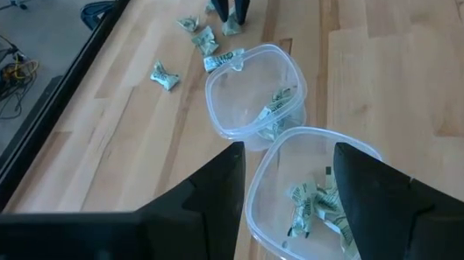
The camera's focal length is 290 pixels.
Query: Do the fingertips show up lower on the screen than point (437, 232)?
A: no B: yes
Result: A
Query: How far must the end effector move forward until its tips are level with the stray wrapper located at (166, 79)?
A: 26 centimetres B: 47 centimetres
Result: A
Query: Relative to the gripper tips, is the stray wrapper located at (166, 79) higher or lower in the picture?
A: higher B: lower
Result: A
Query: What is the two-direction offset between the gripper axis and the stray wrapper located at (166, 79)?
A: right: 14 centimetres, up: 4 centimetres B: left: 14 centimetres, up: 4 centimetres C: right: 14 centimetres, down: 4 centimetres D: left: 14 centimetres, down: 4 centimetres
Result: D
